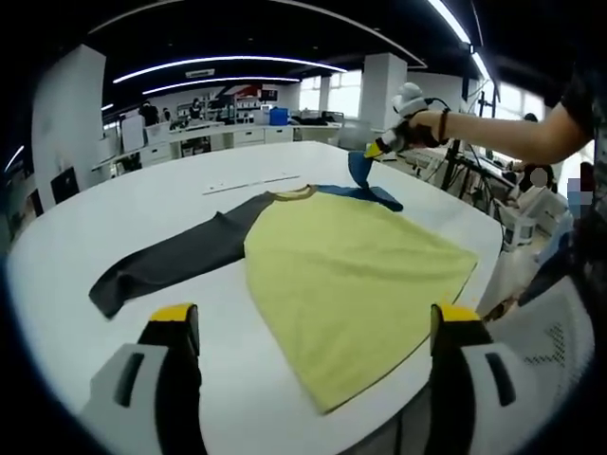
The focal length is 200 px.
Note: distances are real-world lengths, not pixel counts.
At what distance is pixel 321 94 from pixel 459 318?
7.176 m

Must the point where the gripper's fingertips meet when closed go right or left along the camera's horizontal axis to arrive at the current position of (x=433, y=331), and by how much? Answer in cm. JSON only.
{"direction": "right", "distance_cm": 6.8}

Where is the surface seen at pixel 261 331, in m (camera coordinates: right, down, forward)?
(-0.054, 0.115, 0.184)

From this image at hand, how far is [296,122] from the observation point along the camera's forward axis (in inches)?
103.53

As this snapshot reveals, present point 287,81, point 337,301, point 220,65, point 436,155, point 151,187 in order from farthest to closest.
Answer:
point 287,81
point 220,65
point 436,155
point 151,187
point 337,301

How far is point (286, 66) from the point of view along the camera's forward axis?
5.151 metres

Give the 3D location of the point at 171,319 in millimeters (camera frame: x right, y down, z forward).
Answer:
(-72, 50, 74)

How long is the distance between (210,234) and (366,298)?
0.897 ft

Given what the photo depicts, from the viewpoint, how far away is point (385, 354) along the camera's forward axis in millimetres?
163

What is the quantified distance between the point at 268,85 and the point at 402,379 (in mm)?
7747

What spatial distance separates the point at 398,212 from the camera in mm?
438

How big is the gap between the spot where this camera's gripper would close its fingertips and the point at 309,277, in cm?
13.4

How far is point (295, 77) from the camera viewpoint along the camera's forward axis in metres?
5.809

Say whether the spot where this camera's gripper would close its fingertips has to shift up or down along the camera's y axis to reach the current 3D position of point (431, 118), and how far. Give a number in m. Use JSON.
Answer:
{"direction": "up", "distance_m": 0.246}

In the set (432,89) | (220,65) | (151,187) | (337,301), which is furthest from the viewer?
(220,65)

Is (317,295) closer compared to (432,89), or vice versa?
(317,295)

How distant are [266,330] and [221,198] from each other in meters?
0.359

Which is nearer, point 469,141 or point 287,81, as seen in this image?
point 469,141

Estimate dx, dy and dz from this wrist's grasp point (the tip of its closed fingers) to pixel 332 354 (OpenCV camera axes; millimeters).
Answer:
(22, 80, 41)

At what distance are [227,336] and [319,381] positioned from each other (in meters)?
0.105

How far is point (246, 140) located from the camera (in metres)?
2.182

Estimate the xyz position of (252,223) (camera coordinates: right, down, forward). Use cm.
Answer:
(-11.1, 0.1, 35.9)

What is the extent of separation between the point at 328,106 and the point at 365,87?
2153mm

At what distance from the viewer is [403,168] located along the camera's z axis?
152.38 inches

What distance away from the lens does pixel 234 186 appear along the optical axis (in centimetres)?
51.5

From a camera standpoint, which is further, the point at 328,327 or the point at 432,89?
the point at 432,89

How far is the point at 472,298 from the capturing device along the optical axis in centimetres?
21.8
